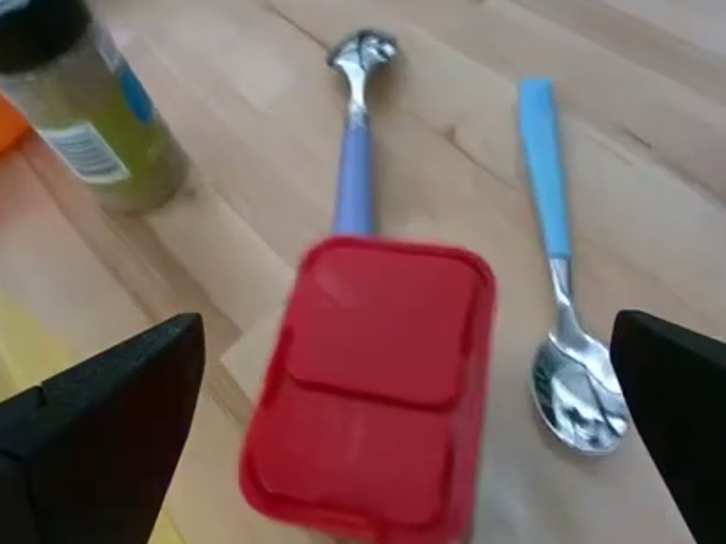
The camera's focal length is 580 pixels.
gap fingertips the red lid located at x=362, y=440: 2.4 cm
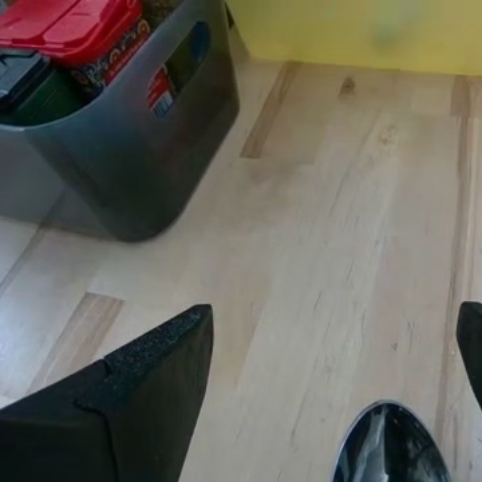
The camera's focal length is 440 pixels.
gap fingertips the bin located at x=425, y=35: 20.3 cm
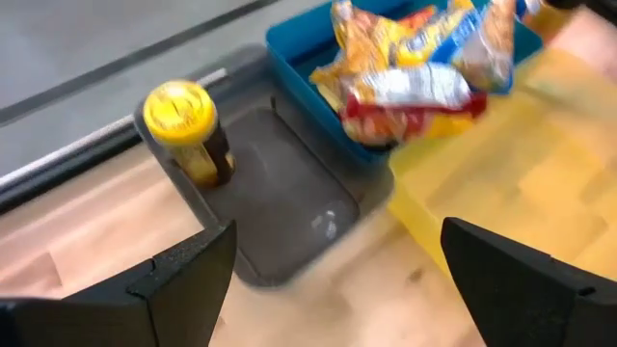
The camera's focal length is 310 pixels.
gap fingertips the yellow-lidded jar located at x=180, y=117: 16.4 cm
